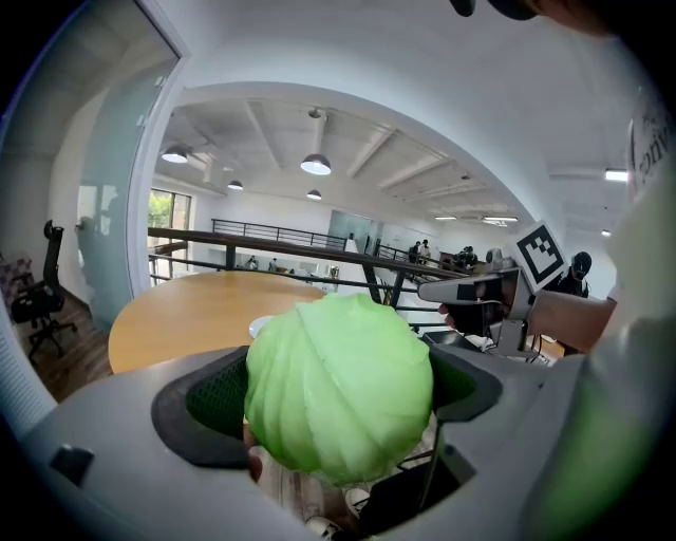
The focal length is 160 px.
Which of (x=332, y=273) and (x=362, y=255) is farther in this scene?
(x=332, y=273)

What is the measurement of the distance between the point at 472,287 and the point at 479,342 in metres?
1.765

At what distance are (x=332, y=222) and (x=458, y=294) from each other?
22.194 ft

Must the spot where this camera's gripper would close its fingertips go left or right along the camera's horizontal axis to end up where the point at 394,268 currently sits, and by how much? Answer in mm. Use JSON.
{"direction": "right", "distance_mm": 442}

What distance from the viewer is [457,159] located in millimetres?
1316

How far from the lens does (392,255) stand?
251.23 inches

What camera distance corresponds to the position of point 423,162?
11.859ft

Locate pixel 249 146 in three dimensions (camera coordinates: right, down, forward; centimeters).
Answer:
(-272.6, -381.7, 382.0)

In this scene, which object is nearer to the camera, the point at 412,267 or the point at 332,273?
the point at 412,267

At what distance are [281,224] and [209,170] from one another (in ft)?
11.566

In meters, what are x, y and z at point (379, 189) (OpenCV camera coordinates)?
(1.815, -3.492, 6.405)

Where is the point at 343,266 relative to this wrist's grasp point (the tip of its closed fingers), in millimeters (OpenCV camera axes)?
(203, -155, 5720)

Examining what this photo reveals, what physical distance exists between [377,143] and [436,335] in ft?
13.863

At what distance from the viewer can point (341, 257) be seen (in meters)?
1.126

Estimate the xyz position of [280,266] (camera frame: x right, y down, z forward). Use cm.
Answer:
(-238.0, -11.4, 635.9)

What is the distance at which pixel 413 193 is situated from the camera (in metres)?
5.924

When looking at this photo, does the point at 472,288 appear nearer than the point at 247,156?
Yes

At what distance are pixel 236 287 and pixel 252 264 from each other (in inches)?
230.58

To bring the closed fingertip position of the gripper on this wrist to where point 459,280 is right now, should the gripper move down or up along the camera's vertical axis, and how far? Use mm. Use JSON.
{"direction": "up", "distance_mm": 39}

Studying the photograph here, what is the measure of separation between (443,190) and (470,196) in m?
0.995

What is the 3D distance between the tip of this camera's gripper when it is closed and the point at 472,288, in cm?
16.9

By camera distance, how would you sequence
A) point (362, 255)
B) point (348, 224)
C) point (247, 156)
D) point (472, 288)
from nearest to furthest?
point (472, 288) → point (362, 255) → point (247, 156) → point (348, 224)

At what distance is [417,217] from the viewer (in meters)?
7.004

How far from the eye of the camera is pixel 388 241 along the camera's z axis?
7.137m

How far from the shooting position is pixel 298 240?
658.2 cm

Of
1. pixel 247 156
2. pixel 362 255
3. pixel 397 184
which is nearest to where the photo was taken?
pixel 362 255

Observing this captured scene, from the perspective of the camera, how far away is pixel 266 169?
5.470 meters
